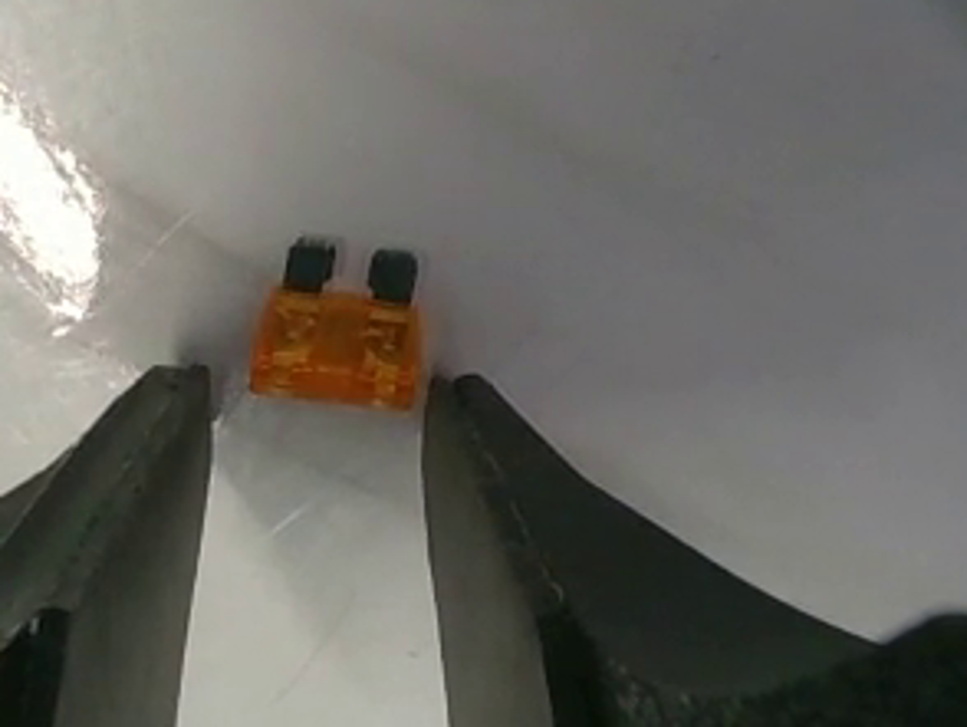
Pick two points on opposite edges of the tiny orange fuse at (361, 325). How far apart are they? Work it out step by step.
True size ≈ 1.8 cm
Endpoints: (263, 314), (424, 333)
Apparent size = √((424 − 263)² + (333 − 314)²) = 162 px
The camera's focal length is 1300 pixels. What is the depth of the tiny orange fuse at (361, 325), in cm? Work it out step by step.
Distance = focal length × true size / apparent size = 1300 × 1.8 / 162 = 14.4 cm
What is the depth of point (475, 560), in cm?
10.2
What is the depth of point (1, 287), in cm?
14.6
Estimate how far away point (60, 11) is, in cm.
13.1
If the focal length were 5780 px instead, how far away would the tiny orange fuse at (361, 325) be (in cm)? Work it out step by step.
Distance = focal length × true size / apparent size = 5780 × 1.8 / 162 = 64.2 cm
